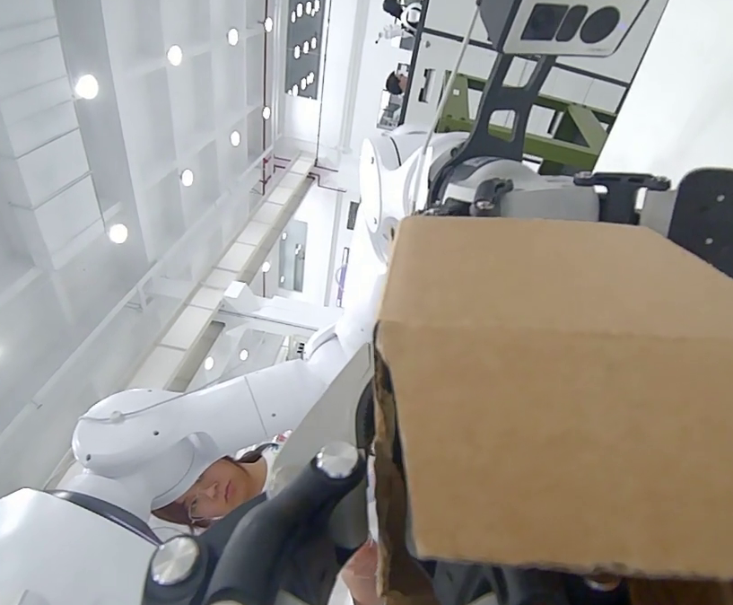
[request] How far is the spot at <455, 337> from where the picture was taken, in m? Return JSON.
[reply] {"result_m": 0.072}
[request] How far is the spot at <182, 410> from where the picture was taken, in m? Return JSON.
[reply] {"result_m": 0.520}
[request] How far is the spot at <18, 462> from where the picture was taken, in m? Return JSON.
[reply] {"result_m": 4.020}
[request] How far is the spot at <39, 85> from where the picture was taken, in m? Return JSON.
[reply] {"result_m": 3.990}
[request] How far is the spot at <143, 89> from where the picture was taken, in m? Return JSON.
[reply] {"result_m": 4.681}
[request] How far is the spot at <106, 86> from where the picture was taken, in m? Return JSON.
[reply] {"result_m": 4.386}
